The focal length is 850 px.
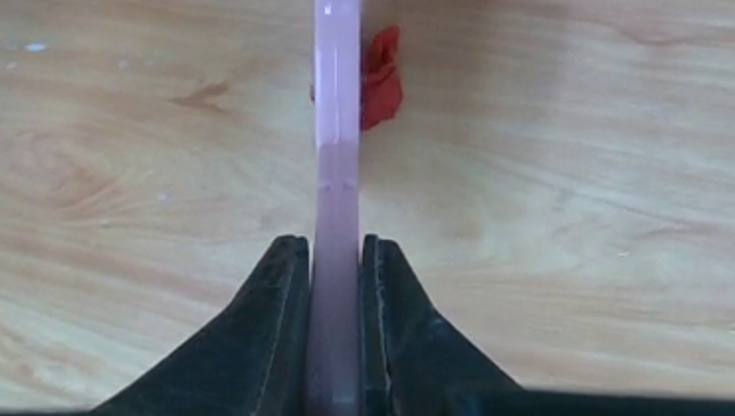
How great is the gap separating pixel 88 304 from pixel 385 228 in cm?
12.9

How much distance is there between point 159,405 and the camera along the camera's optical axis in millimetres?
77

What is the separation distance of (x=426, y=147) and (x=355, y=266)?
0.631ft

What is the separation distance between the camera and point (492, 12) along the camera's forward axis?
29.8 cm

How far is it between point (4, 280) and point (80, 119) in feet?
0.259

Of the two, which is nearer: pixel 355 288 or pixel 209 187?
pixel 355 288

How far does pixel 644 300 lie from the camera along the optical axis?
1.012 ft

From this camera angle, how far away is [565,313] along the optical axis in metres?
0.315

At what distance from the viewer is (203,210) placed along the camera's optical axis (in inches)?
13.08

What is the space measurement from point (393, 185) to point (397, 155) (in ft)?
0.037

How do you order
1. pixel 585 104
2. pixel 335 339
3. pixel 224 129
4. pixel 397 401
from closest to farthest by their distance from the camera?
1. pixel 397 401
2. pixel 335 339
3. pixel 585 104
4. pixel 224 129

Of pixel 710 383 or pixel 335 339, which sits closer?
pixel 335 339

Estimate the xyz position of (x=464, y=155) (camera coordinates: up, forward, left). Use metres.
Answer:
(0.019, 0.310, -0.035)

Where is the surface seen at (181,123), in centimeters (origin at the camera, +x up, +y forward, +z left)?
(3.3, 32.7, 7.3)

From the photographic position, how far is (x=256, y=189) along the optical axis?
0.326 metres

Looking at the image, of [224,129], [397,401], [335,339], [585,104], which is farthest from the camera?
[224,129]

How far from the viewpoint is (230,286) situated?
33.6cm

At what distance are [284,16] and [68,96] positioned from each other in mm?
95

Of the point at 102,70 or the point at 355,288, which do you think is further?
the point at 102,70

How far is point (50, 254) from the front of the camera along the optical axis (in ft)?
1.143

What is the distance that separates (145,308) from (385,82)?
0.136 m

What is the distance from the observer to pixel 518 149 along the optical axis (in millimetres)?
306

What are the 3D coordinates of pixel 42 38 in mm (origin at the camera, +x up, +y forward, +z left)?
(68, 330, 130)
